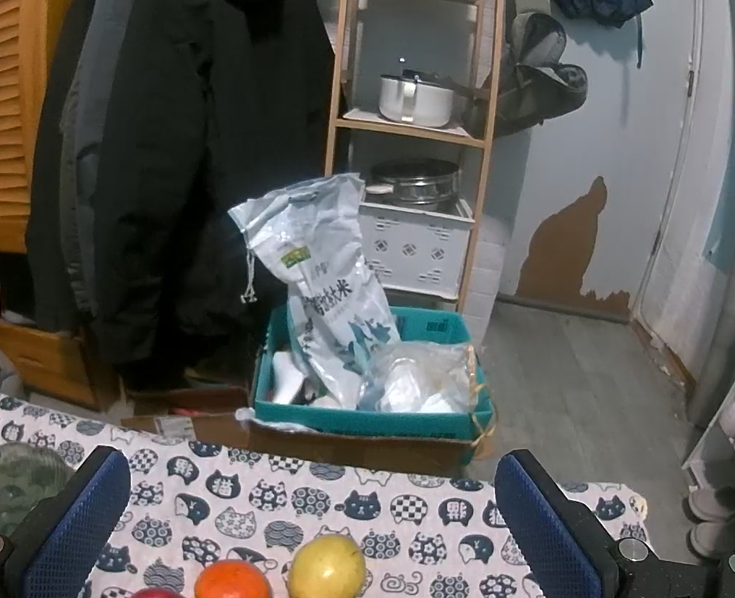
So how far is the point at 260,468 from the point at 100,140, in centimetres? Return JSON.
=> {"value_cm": 52.6}
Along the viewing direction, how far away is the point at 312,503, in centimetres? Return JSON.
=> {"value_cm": 43.0}
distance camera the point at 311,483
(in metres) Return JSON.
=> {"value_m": 0.445}
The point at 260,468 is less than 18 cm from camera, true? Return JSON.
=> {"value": false}
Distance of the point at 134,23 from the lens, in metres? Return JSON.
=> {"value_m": 0.513}
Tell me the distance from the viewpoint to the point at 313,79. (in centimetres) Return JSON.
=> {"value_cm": 81.9}
